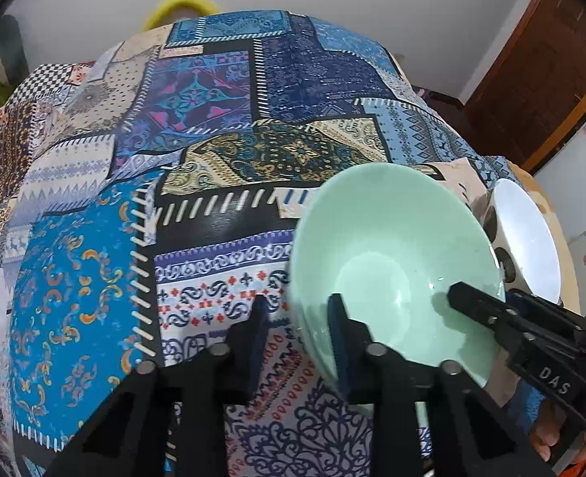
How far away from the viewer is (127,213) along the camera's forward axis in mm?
153

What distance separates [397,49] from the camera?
1.158 metres

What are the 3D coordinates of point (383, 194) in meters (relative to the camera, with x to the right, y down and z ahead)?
(0.055, -0.027, 0.144)

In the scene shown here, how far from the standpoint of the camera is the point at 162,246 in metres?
0.147

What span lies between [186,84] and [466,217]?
16.86 inches

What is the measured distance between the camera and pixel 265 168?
21.3 centimetres

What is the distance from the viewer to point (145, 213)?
0.153 meters

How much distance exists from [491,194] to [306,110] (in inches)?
10.00

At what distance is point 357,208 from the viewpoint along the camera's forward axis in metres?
0.141

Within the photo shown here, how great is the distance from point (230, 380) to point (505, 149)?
2.135m

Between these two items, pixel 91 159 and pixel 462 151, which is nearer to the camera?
pixel 91 159

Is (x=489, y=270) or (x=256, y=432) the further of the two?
(x=489, y=270)

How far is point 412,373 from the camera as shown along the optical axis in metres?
0.064

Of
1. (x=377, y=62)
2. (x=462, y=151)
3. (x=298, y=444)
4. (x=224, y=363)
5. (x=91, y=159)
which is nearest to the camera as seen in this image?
(x=224, y=363)

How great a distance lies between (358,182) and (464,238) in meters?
0.088

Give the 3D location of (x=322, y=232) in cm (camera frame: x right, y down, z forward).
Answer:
(1.5, -0.3, 12.5)

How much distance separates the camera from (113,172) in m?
0.246

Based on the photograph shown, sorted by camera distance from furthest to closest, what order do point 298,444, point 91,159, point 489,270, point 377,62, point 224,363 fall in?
point 377,62 → point 91,159 → point 489,270 → point 298,444 → point 224,363

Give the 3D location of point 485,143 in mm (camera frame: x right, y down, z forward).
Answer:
(1533, -761, 1464)

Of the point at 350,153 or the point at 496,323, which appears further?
the point at 350,153

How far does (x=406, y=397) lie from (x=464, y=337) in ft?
0.378

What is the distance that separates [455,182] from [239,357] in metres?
0.236

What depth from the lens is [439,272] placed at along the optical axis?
0.153 metres
